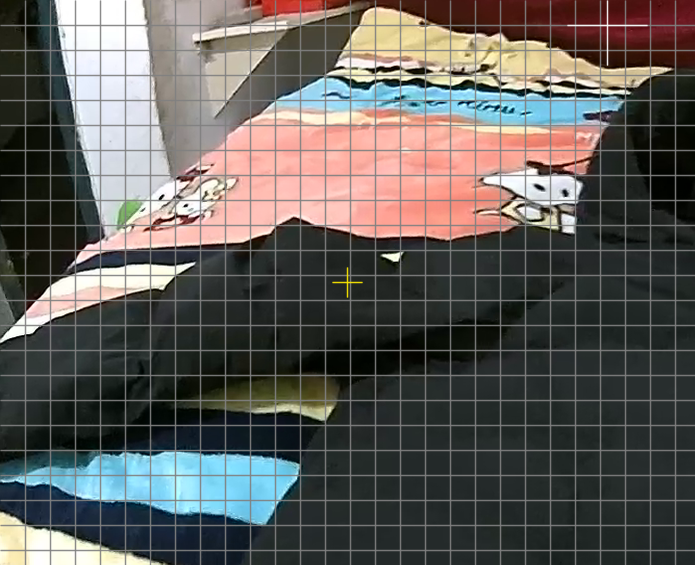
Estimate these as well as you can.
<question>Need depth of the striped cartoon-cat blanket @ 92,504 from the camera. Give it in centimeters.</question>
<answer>Somewhere near 32 cm.</answer>
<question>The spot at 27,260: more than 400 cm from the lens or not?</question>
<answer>Nope</answer>
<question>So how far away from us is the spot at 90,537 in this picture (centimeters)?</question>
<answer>Estimated at 29 cm.</answer>
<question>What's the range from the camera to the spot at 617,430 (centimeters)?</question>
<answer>Depth: 28 cm.</answer>
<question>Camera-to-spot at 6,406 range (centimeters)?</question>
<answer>Its depth is about 37 cm.</answer>
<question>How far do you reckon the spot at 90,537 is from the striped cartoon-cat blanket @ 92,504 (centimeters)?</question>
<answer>roughly 3 cm</answer>
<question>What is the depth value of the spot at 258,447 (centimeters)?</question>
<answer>Roughly 34 cm from the viewpoint.</answer>
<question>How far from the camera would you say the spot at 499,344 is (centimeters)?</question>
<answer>37 cm from the camera.</answer>
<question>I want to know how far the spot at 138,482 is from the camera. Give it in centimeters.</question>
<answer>Roughly 33 cm from the viewpoint.</answer>
